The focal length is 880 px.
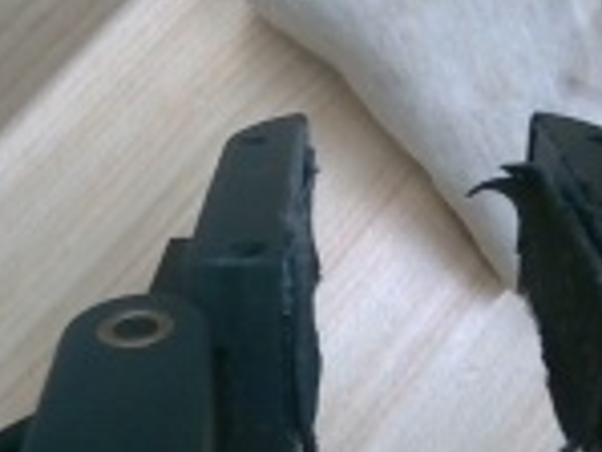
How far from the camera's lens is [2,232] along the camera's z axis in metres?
0.165

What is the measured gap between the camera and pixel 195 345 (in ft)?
0.242

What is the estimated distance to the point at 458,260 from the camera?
18.4 centimetres

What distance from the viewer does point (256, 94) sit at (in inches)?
7.00

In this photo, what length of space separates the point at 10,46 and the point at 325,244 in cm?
7.1

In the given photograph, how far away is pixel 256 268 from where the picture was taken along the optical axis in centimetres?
7.8

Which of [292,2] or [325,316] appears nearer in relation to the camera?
[292,2]

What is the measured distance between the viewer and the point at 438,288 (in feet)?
0.601

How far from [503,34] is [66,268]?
90mm

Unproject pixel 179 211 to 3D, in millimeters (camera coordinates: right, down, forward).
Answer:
(-23, -3, 173)

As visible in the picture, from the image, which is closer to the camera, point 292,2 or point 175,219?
point 292,2

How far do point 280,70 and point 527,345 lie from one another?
0.078 metres

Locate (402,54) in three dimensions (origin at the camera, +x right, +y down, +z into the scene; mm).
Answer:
(16, -27, 137)

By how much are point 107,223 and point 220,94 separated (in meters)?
0.034

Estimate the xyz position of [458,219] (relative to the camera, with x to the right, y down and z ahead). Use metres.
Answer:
(0.034, -0.001, 0.185)

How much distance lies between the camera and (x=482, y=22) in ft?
0.448

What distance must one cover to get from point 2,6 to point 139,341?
0.378ft

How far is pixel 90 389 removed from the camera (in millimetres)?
70

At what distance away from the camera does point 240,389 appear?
79mm

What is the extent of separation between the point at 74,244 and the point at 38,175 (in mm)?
15
